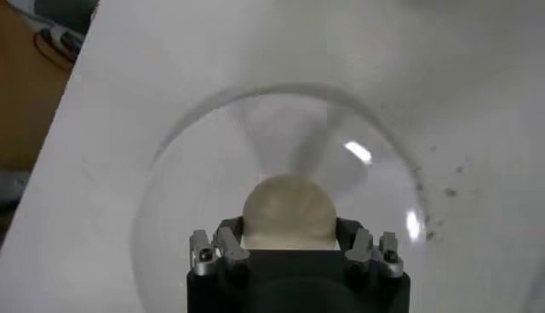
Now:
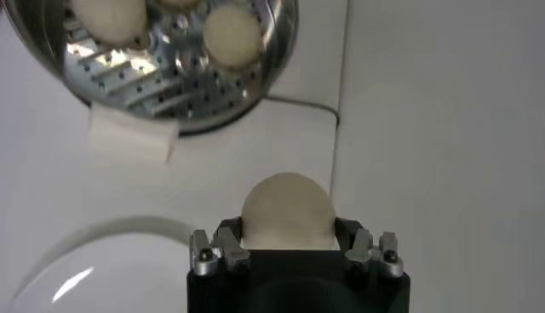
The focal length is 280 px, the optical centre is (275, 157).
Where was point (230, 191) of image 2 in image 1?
[452, 100]
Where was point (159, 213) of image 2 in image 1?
[350, 102]
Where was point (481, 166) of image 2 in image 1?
out of view
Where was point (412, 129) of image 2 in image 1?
out of view
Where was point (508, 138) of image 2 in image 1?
out of view
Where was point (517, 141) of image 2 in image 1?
out of view
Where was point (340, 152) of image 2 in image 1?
out of view
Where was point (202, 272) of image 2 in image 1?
on the gripper
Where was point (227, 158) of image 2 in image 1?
[462, 49]
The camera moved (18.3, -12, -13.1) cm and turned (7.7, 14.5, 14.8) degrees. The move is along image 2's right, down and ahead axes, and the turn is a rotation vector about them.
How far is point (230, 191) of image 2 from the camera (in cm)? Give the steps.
Same point in image 1: (452, 100)
Lens distortion: small
With the camera's turn undone = (452, 100) rotated by (-7.7, -14.5, -14.8) degrees = (350, 113)
Parallax in x = 350 - 230 = 120 px
Pixels from centre = 350 - 275 = 75 px
Depth = (focal length * move right - pixels from centre * move ahead) / parallax = (280 * 18.3 - 75 * (-13.1)) / 120 = (5124 - (-982.5)) / 120 = 6106.5 / 120 = 50.9 cm
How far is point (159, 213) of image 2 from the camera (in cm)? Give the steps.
Same point in image 1: (350, 102)
Lens distortion: small
With the camera's turn undone = (350, 102) rotated by (-7.7, -14.5, -14.8) degrees = (266, 134)
Parallax in x = 266 - 159 = 107 px
Pixels from centre = 266 - 275 = -9 px
Depth = (focal length * move right - pixels from centre * move ahead) / parallax = (280 * 18.3 - (-9) * (-13.1)) / 107 = (5124 - 117.9) / 107 = 5006.1 / 107 = 46.8 cm
